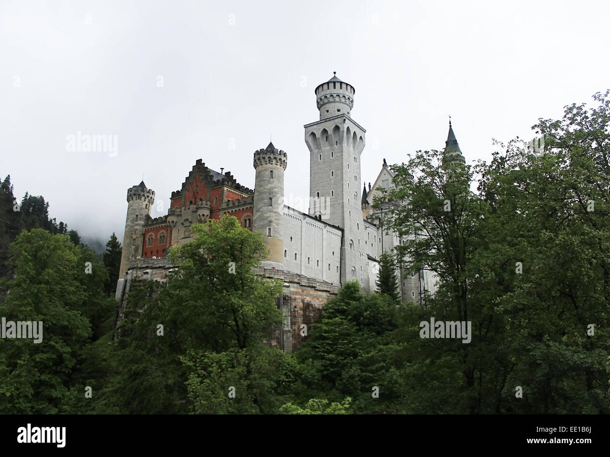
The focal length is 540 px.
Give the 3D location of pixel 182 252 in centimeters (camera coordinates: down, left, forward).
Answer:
(134, 693, 3047)

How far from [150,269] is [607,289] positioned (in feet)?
139

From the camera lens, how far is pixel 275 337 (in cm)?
4487

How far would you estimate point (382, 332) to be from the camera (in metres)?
45.9

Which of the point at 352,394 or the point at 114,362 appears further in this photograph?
the point at 352,394

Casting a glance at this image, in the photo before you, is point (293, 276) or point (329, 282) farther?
point (329, 282)

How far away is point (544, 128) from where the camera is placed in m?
25.6

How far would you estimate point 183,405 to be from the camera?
26.4 meters

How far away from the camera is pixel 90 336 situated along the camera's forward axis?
4279 cm

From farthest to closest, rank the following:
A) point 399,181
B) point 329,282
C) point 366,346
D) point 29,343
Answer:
point 329,282, point 366,346, point 29,343, point 399,181

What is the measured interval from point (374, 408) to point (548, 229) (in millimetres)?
18318

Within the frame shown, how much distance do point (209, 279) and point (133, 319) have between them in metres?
4.59

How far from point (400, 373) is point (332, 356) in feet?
39.2

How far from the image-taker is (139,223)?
63505mm

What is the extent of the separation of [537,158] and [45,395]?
3060 centimetres

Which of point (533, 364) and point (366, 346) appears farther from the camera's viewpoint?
point (366, 346)

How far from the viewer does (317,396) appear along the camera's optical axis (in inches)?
1411

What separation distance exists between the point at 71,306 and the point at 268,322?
64.8 feet

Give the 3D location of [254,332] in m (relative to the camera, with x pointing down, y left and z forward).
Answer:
(5.60, 2.72, 28.89)

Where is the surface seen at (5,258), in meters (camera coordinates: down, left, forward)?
(4.31, 43.28, 77.69)

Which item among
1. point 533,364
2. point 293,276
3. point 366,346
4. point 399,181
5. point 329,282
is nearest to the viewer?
point 533,364

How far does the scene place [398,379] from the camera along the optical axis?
28522 mm

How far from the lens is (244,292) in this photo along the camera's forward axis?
2853 centimetres
